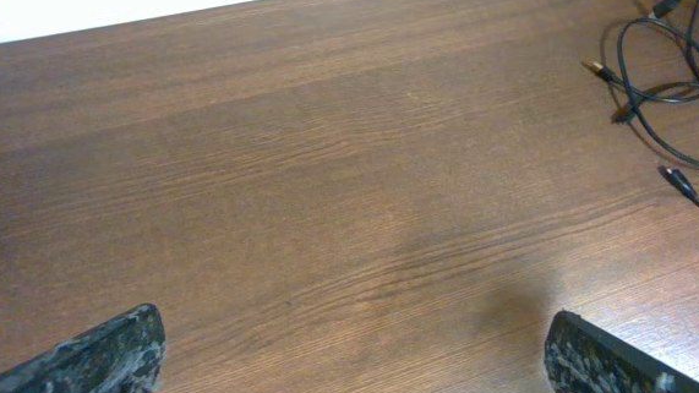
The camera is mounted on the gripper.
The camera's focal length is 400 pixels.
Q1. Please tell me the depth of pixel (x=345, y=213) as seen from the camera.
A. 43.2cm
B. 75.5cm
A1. A

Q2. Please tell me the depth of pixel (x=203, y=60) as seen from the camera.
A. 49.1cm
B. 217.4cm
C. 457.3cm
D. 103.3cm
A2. A

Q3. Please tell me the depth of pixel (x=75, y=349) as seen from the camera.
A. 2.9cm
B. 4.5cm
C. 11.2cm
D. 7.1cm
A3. D

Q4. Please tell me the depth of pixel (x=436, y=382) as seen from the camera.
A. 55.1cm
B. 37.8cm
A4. B

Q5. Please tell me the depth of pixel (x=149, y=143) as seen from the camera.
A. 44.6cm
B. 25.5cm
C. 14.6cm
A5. A

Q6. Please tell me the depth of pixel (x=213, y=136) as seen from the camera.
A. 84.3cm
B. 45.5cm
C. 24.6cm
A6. B

